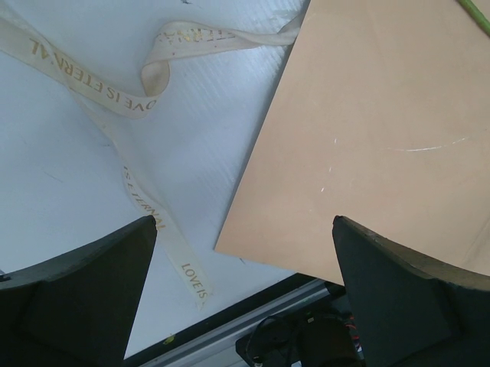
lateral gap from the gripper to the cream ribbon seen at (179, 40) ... 4.7 cm left
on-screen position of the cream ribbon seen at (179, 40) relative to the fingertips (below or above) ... above
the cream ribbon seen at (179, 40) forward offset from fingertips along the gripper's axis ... 13.3 cm
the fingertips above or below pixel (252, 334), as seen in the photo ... above
